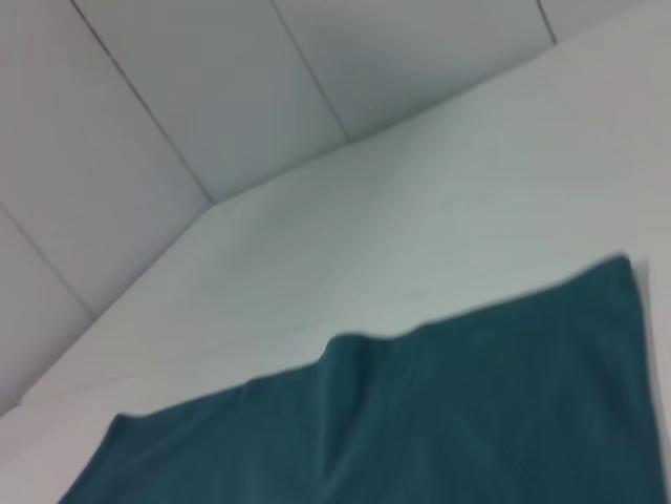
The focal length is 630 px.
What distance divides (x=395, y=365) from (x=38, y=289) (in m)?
0.80

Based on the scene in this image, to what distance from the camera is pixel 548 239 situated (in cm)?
52.6

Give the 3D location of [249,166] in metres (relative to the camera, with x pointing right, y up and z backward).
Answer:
(-0.187, 0.180, -1.289)

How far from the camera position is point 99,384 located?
0.83 meters

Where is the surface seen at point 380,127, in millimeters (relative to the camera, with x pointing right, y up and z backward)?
(69, 227, -1129)

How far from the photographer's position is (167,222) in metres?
1.30

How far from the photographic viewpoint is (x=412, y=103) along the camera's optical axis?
3.534ft

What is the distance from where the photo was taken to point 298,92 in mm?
1146

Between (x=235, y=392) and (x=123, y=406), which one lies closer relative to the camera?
(x=235, y=392)

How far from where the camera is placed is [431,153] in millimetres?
883

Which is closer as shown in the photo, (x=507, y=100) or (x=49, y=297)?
(x=507, y=100)

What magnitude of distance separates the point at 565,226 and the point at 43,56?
3.238ft

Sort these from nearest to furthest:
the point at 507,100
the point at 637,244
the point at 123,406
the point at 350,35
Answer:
the point at 637,244 → the point at 123,406 → the point at 507,100 → the point at 350,35

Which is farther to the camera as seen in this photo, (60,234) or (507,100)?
(60,234)

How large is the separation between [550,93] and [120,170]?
806 mm

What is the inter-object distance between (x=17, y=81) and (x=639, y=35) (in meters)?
0.97

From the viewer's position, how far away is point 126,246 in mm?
1221

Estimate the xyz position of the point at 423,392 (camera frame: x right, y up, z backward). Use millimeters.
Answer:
(55, -92, -427)

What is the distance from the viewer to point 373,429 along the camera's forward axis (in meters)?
0.42

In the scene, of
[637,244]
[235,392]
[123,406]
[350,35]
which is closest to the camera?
[637,244]

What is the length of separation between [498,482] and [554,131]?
48.0 centimetres

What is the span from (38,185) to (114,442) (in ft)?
2.07

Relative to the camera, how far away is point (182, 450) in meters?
0.56
